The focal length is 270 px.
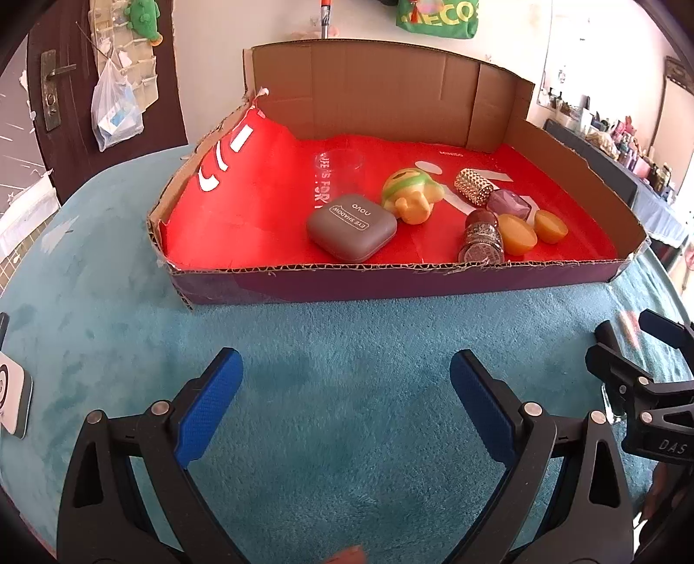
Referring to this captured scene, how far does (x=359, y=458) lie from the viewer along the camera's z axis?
3.70 inches

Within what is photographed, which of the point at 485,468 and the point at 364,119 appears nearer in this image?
the point at 485,468

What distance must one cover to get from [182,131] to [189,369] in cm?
138.4

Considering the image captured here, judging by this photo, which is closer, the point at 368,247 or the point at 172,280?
the point at 172,280

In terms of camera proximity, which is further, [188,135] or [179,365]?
[188,135]

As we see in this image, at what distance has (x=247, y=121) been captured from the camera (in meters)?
0.24

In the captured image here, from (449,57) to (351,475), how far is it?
40.0 cm

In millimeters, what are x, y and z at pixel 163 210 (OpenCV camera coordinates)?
(-87, -32, 105)

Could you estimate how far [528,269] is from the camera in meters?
0.12

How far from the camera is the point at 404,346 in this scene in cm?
13.2

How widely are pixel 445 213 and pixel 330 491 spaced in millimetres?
206

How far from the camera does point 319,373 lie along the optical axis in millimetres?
121

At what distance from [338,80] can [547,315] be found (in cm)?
31.9

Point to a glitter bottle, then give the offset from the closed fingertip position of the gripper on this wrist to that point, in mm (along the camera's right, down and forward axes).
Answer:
(480, 236), offset (86, -60, 21)

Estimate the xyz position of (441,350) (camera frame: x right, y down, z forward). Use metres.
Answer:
(0.051, 0.039, 0.130)

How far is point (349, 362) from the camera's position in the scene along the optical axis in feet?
0.41

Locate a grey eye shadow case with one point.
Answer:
[352,226]

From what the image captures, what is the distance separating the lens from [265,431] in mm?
100

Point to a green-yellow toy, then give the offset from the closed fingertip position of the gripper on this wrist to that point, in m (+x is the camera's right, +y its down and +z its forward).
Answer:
[412, 193], offset (0.045, -0.090, 0.036)

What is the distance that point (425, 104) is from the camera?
0.28 meters
